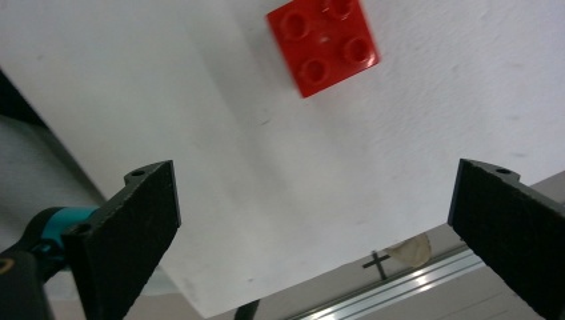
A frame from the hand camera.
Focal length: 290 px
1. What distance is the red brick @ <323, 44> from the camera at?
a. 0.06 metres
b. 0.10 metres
b
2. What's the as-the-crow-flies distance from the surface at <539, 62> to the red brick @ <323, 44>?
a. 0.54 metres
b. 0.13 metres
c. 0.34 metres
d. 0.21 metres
b
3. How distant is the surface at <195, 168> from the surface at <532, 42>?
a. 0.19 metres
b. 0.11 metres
a
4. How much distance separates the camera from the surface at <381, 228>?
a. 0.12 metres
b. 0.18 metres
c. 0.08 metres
b
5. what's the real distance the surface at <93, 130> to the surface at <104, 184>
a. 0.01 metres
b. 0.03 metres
b
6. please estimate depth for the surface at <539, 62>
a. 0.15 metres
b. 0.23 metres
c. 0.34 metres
a
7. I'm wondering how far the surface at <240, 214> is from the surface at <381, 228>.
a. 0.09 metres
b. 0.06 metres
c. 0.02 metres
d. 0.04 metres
a
